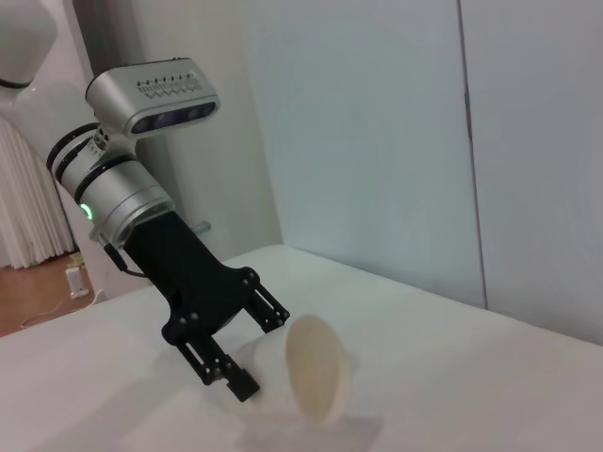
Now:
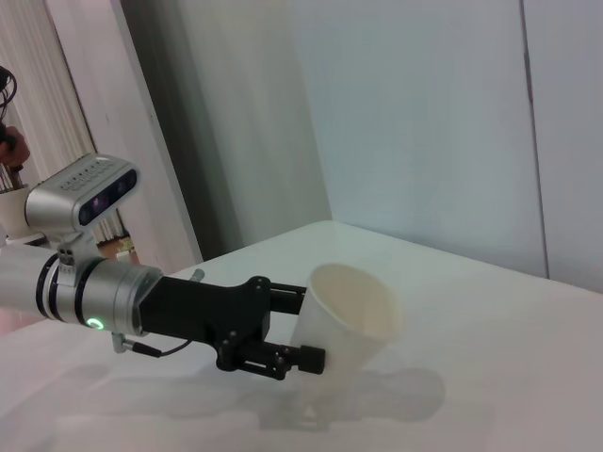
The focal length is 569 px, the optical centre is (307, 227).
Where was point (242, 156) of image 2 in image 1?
[197, 175]
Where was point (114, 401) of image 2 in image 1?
[47, 432]
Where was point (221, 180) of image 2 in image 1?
[175, 198]
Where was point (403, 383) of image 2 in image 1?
[342, 414]
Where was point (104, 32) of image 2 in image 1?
[58, 45]
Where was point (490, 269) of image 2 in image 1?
[432, 298]
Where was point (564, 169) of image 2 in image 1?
[501, 203]
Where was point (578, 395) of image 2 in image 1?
[509, 427]
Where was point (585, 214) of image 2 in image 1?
[520, 247]
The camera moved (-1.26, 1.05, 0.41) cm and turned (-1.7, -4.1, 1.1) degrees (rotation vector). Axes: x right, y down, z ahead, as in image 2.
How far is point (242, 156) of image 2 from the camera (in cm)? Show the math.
Match in image 1: (197, 175)
Lens distortion: small
Corrected for the turn = (197, 175) rotated by (1.7, 4.1, -1.1) degrees = (237, 160)
Disparity in x = 237 - 242 = -5 px, too small to triangulate
Depth ≈ 145.1 cm
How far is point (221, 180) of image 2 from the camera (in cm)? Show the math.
Match in image 1: (175, 198)
Lens distortion: small
Corrected for the turn = (175, 198) rotated by (1.7, 4.1, -1.1) degrees = (216, 184)
Disparity in x = 216 - 221 = -5 px, too small to triangulate
Depth ≈ 162.9 cm
